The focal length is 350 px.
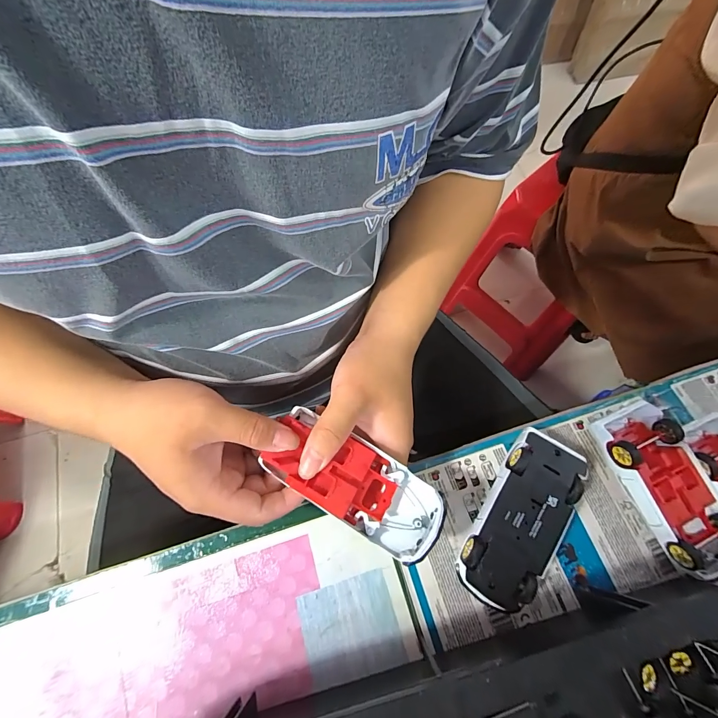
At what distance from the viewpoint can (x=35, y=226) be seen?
0.16 meters

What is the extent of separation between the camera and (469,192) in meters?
0.32

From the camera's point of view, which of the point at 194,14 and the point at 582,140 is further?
the point at 582,140

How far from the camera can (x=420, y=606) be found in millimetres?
264

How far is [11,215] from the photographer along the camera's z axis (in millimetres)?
150

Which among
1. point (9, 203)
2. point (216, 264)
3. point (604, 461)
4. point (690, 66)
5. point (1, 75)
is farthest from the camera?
point (690, 66)

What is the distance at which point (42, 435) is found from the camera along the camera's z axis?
1.01 metres

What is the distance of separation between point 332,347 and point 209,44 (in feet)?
0.70

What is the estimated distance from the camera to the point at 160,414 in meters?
0.21

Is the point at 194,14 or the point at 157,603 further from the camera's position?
the point at 157,603

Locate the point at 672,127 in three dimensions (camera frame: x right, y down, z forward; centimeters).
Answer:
(43.6, -32.2, 48.2)

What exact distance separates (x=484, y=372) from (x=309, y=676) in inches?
14.46

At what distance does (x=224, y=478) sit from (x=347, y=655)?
160mm

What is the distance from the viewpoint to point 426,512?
23.9 cm

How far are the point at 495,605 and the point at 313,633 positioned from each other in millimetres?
134

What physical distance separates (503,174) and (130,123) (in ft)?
1.00

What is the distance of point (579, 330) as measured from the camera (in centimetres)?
91.7

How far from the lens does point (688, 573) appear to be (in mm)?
253

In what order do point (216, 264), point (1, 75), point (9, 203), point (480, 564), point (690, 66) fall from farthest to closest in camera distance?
point (690, 66)
point (480, 564)
point (216, 264)
point (9, 203)
point (1, 75)

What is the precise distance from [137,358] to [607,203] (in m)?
0.69

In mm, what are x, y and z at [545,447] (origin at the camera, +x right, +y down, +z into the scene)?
(146, 69, 270)

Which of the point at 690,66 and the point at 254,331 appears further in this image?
the point at 690,66

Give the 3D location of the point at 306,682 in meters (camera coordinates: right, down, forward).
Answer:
(-0.037, 0.228, 0.243)
